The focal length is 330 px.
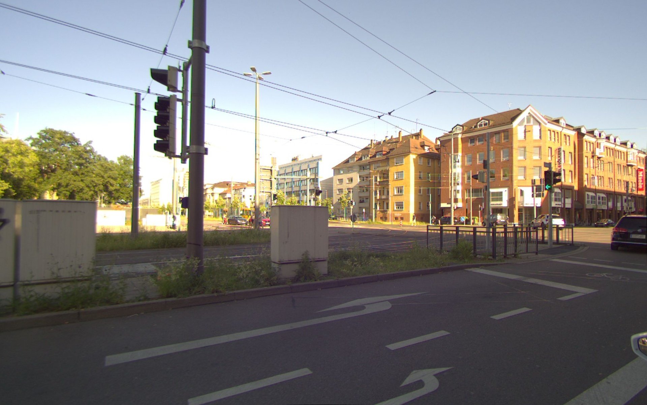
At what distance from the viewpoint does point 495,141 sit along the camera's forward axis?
2335 inches

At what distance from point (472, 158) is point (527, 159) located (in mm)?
9123

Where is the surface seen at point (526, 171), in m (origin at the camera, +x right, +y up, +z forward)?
(34.30, 5.47, 56.76)

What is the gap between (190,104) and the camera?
5.72m

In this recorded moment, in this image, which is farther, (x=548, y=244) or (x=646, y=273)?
(x=548, y=244)

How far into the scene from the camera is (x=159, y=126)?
6484 mm

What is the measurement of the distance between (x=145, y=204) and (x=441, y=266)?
46382 millimetres

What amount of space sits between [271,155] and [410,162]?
46.4m

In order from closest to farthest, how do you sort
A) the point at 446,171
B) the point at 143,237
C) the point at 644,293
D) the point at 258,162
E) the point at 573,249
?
the point at 644,293
the point at 573,249
the point at 143,237
the point at 258,162
the point at 446,171

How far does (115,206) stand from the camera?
4332cm

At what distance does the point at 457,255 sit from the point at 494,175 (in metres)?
56.6

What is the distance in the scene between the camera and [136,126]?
14.7m

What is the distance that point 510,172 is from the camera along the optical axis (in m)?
57.3

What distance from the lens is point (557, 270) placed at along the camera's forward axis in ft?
25.4

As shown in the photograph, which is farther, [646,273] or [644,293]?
[646,273]

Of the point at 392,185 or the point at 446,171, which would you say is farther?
the point at 392,185

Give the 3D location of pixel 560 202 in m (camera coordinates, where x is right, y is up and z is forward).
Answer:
(42.36, 0.47, 59.89)

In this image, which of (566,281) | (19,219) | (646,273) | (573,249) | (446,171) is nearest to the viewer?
(19,219)

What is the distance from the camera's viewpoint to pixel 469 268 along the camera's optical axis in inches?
301

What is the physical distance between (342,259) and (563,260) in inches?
248

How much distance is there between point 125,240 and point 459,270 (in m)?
11.7

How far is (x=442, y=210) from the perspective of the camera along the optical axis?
67.6 meters

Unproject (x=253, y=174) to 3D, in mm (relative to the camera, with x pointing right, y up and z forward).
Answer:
(-6716, 2671, 30764)
